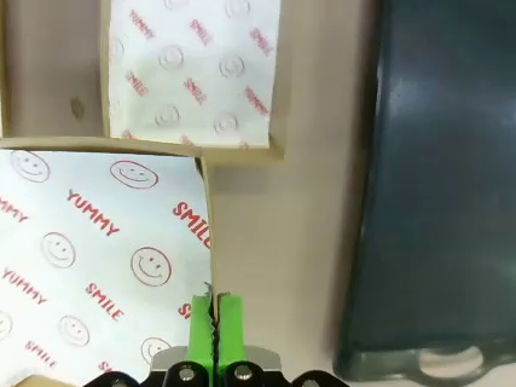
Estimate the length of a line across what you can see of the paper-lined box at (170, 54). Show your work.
Actual size ≈ 14.3 cm
Edges: (100, 52), (291, 58)
Apparent size = √((291 - 100)² + (58 - 52)²) = 191 px
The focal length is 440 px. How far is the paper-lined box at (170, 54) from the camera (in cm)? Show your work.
Distance = focal length · actual size / apparent size = 440 · 14.3 / 191 = 32.9 cm
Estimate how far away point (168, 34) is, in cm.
30.4
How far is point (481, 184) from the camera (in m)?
0.337
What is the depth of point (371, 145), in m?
0.311
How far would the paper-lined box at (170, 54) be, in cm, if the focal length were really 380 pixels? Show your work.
Distance = focal length · actual size / apparent size = 380 · 14.3 / 191 = 28.5 cm
